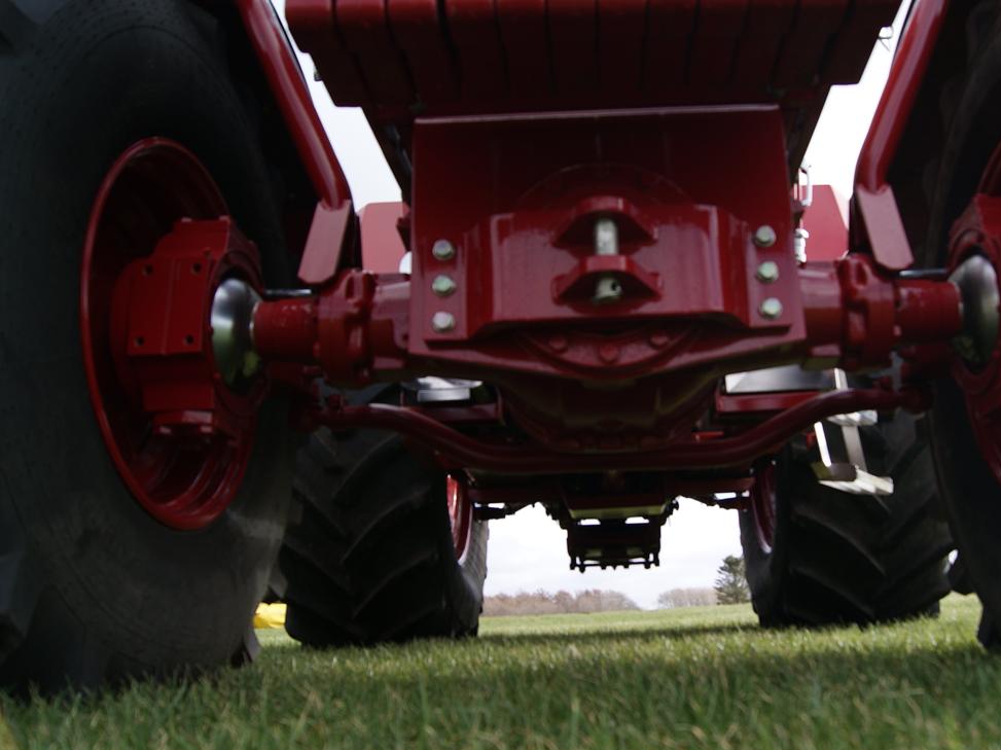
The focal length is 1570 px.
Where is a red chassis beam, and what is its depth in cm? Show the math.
Pixel: (615, 292)
Edge pixels: (259, 308), (953, 288)
Span in pixels = sqrt((953 - 259)**2 + (308 - 288)**2) = 694 px
Physical span ~ 143.5 cm
Depth = focal length * physical span / span in pixels = 1570 * 143.5 / 694 = 324.6 cm
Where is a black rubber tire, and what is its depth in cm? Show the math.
Pixel: (376, 544)
Edge pixels: (352, 397), (407, 638)
Span in pixels = sqrt((407 - 352)**2 + (638 - 397)**2) = 247 px
Physical span ~ 78.6 cm
Depth = focal length * physical span / span in pixels = 1570 * 78.6 / 247 = 499.6 cm
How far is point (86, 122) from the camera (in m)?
3.07
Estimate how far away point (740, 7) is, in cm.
302.5
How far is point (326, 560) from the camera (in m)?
4.92
